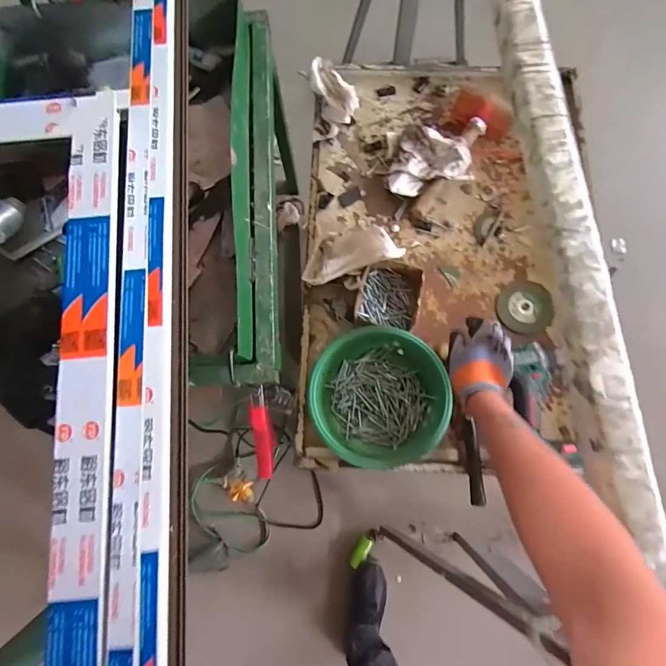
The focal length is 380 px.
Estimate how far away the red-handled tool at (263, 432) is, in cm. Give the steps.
Opposite edges: (256, 388), (269, 479)
True size across the line of sight ≈ 15.7 cm
Size in the image = √((269 - 256)² + (479 - 388)²) = 92 px
Depth = focal length · true size / size in the image = 380 · 15.7 / 92 = 64.8 cm
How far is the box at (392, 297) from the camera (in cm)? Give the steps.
Opposite edges: (393, 263), (384, 325)
True size across the line of sight ≈ 11.5 cm
Size in the image = √((393 - 384)² + (325 - 263)²) = 63 px
Depth = focal length · true size / size in the image = 380 · 11.5 / 63 = 69.4 cm
